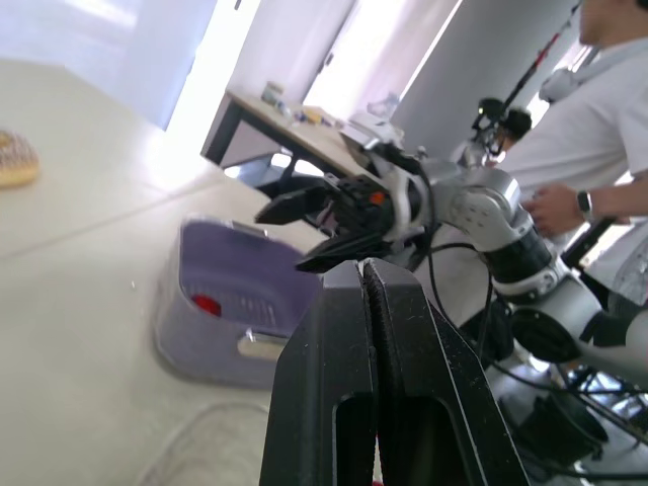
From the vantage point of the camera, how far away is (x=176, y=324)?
0.942 ft

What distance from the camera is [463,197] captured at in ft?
1.134

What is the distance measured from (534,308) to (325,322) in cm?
36.3

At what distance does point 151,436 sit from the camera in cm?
25.6

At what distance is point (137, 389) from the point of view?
28.0 centimetres

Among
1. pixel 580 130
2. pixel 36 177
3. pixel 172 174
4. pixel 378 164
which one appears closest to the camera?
pixel 378 164

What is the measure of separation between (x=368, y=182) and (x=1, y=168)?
34.8cm

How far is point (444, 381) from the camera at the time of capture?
0.059 m

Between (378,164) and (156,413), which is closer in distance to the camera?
(156,413)

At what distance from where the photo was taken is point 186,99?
4.269 ft

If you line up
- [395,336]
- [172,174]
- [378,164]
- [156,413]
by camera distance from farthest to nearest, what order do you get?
[172,174]
[378,164]
[156,413]
[395,336]

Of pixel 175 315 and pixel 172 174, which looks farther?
pixel 172 174

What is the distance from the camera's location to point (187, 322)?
0.282 metres

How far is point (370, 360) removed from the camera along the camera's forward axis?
0.202 ft

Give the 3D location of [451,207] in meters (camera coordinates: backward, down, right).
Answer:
(-0.356, -0.031, 0.113)

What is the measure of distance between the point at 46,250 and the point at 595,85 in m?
1.109

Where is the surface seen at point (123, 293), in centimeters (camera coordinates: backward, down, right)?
(-35.2, 4.5, -18.0)

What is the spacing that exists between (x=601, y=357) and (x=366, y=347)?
38.0cm

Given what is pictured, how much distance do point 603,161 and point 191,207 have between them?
3.022 ft

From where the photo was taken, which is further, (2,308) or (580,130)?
(580,130)

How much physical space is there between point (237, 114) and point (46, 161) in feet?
3.042

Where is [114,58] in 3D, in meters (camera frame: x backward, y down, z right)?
(-0.954, -0.446, -0.510)

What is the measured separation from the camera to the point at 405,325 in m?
0.066
